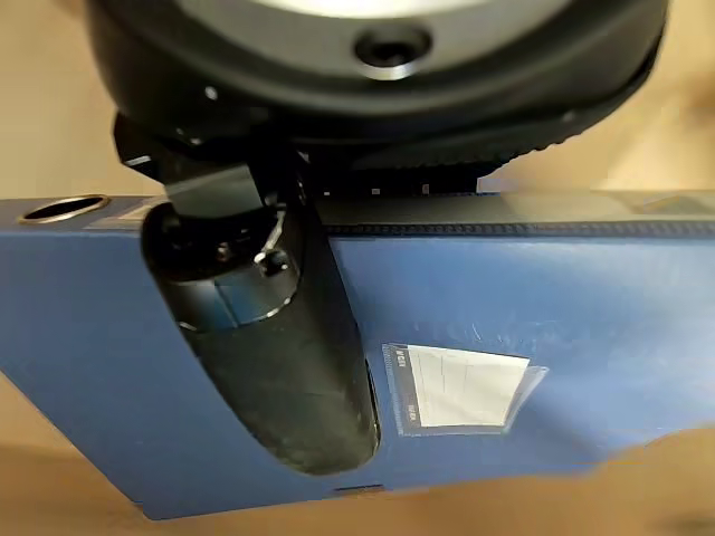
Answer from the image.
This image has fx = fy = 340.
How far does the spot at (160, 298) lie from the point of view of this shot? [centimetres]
9.6cm
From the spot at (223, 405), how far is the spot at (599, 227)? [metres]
0.127m
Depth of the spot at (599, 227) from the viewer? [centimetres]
7.9cm
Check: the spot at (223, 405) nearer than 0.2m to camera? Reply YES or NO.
YES
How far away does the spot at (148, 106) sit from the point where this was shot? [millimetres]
52mm
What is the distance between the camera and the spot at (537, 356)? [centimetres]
10.3cm
